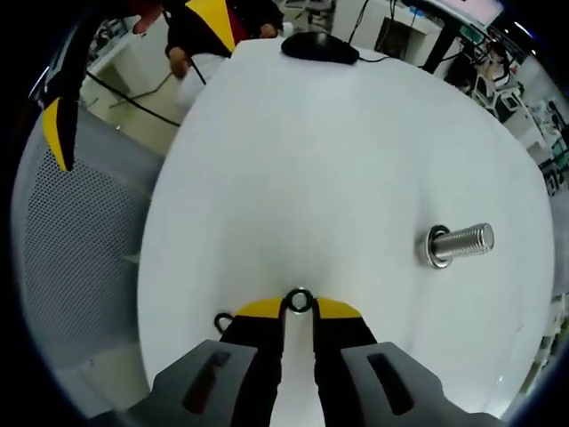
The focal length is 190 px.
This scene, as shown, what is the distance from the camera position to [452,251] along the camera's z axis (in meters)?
0.09

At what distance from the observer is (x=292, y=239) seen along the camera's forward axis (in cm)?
13.3

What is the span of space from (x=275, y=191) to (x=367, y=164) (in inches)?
3.23

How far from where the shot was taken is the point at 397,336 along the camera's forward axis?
4.38 inches

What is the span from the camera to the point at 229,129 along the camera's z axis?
0.16 m

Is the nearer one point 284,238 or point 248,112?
point 284,238

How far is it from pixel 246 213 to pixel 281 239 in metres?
0.03

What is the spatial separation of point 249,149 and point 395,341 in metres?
0.20

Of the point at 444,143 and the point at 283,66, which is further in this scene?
the point at 283,66

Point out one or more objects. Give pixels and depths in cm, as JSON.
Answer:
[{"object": "washer", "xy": [300, 302], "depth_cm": 12.1}]

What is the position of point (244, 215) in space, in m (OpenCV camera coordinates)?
(-0.035, -0.001, 0.137)

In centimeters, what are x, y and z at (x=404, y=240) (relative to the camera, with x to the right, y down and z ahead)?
(9.0, 1.8, 13.1)

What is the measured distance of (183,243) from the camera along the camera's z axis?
0.434 ft

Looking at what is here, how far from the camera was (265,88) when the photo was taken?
6.82 inches

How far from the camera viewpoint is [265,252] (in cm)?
13.0

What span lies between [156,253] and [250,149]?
0.12 meters

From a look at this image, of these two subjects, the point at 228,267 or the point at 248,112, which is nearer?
the point at 228,267

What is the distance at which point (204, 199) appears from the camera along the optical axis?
14.1 centimetres
